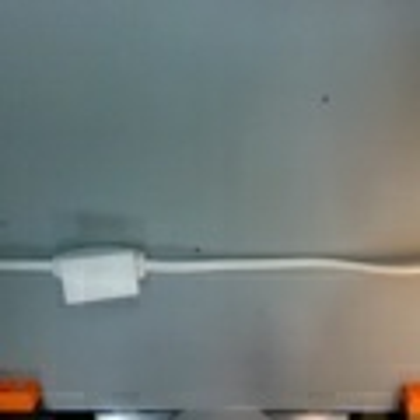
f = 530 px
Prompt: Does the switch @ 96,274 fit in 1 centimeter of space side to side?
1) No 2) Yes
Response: 1) No

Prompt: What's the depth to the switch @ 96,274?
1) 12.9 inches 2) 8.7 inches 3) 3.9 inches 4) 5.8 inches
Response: 1) 12.9 inches

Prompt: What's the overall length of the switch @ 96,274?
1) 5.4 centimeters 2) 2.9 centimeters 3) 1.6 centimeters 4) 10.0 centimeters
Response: 1) 5.4 centimeters

